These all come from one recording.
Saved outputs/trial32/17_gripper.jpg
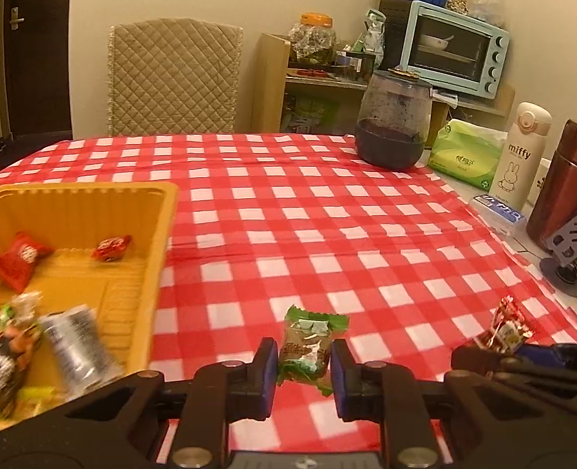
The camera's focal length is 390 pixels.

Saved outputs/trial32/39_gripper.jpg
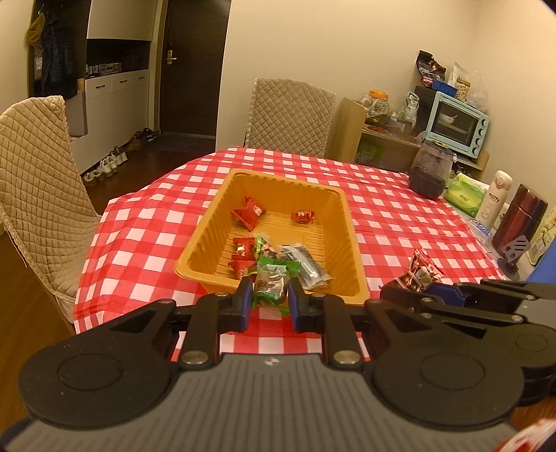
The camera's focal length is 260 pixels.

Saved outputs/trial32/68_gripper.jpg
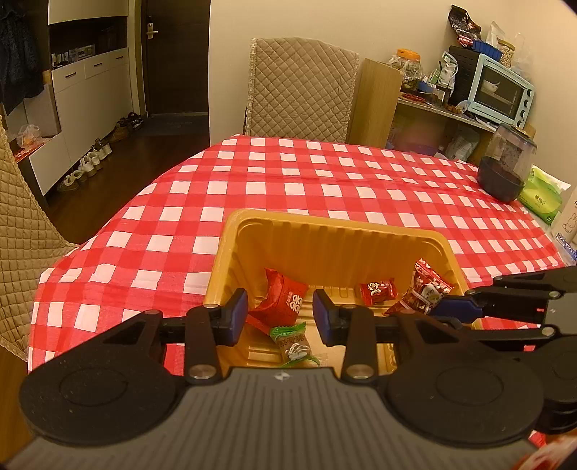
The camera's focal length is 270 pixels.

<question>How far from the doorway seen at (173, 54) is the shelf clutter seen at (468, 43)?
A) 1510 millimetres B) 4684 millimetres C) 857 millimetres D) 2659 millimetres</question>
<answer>D</answer>
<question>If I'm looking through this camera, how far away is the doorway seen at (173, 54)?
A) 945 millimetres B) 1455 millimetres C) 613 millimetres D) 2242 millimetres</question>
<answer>D</answer>
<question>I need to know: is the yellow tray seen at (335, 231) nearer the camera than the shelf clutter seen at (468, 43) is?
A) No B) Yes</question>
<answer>B</answer>
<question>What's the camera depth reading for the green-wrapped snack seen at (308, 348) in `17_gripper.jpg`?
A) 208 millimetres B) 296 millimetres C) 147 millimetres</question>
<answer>C</answer>
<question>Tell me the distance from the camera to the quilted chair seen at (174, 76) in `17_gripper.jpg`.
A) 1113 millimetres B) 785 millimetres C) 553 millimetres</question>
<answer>A</answer>
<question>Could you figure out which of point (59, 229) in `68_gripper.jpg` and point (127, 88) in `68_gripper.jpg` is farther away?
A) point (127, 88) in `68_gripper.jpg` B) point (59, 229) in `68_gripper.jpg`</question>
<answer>A</answer>
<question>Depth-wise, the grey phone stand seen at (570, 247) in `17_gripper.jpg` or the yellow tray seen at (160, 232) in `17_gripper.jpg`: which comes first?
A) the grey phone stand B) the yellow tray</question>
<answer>B</answer>
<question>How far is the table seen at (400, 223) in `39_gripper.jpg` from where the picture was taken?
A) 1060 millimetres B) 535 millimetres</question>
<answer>B</answer>
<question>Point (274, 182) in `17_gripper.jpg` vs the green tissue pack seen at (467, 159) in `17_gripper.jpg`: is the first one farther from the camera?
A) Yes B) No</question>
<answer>B</answer>
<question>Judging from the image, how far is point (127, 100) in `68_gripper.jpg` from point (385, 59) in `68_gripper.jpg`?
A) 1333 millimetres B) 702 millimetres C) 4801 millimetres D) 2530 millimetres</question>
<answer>D</answer>
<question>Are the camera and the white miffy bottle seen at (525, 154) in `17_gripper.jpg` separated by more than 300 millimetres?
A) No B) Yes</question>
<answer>B</answer>
